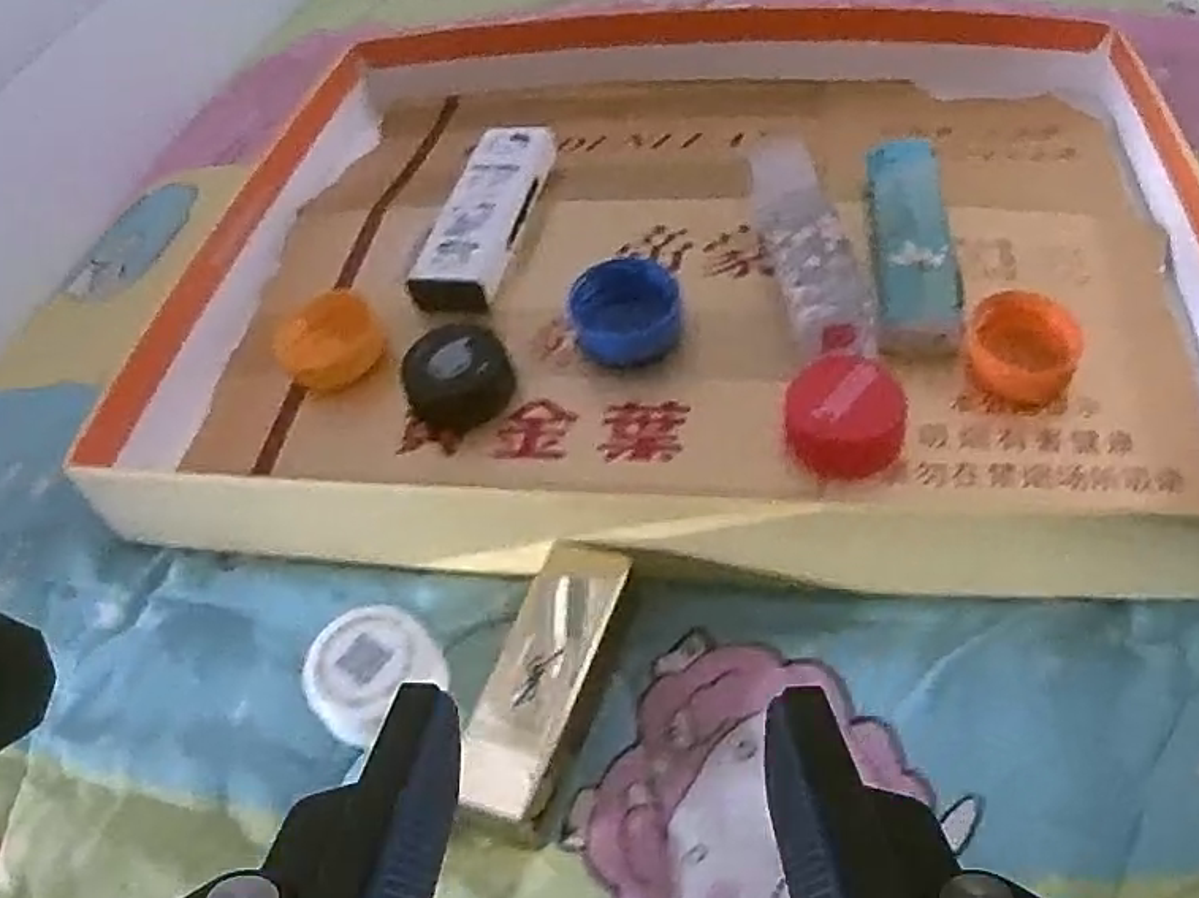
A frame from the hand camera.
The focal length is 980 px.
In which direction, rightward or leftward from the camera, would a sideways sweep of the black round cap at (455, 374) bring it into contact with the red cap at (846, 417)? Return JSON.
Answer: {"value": "rightward"}
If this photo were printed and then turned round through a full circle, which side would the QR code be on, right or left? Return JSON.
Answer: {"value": "left"}
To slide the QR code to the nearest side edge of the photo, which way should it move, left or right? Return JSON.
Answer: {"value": "left"}
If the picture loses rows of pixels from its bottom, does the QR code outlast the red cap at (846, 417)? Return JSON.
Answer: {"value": "no"}
